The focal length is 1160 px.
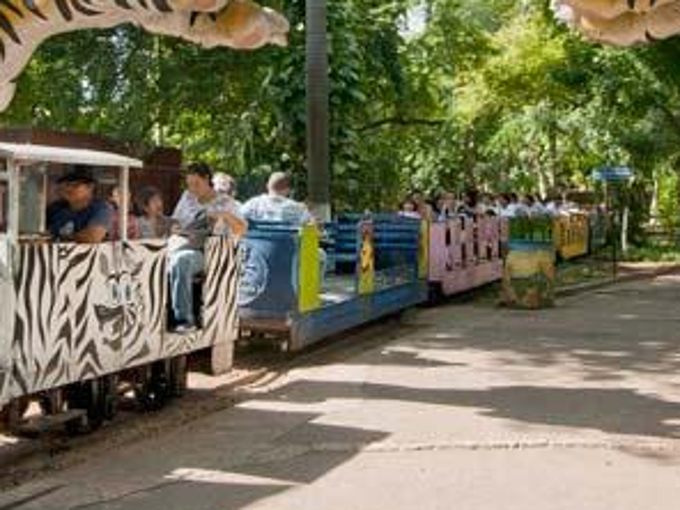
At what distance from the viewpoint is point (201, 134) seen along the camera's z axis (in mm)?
27940

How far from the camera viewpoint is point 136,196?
12422 mm

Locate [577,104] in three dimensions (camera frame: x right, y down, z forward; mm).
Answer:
(5781, -3677, 28340)

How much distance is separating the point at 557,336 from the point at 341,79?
8053 millimetres

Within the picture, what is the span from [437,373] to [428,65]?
21361 millimetres

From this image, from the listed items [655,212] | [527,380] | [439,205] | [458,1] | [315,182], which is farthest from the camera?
[655,212]

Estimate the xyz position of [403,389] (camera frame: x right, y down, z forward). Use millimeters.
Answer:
(553, 1180, 10395)

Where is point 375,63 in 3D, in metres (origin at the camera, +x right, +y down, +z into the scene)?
(0.72, -3.91, 23.43)

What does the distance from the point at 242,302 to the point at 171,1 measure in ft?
15.5

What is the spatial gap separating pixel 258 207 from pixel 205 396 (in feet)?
8.40

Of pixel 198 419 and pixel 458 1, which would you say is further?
pixel 458 1

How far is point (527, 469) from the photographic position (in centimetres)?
752

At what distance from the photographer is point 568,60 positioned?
1090 inches

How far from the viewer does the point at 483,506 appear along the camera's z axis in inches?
262

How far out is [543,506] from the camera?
21.9 ft

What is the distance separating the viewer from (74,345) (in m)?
7.94

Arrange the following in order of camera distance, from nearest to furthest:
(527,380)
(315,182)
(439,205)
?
(527,380), (315,182), (439,205)

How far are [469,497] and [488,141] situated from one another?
25.7 m

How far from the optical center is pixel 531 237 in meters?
20.1

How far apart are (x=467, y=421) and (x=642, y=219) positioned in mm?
30828

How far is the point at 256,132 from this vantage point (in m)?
21.0

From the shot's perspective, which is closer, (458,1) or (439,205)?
(439,205)

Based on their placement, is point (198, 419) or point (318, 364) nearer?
point (198, 419)
